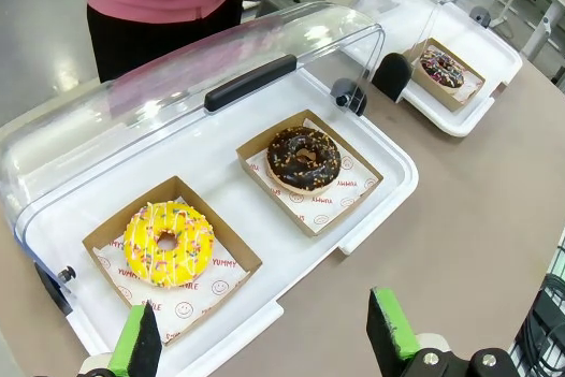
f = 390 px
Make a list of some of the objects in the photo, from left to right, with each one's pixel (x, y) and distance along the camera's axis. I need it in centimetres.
- brown cardboard tray: [171, 189], 43.5 cm
- yellow frosted donut: [193, 233], 39.5 cm
- chocolate frosted donut: [301, 159], 47.6 cm
- brown cardboard tray: [420, 76], 61.3 cm
- chocolate frosted donut: [438, 66], 62.0 cm

